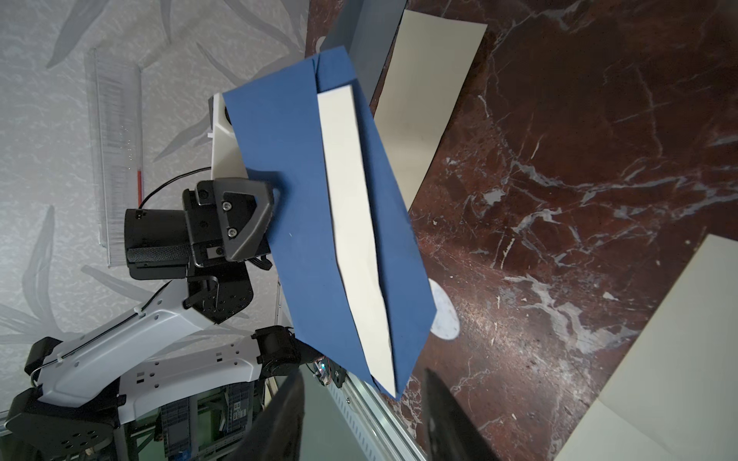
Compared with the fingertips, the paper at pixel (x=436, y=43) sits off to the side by 8.9 cm right.
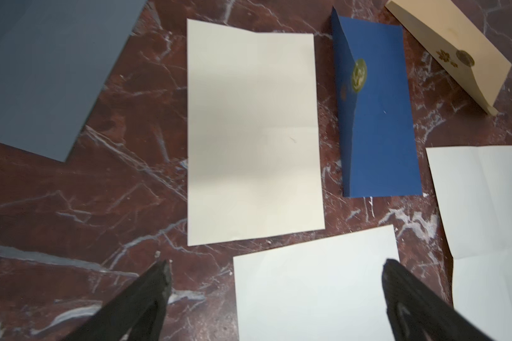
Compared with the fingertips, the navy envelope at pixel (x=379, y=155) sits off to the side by 12.8 cm right.
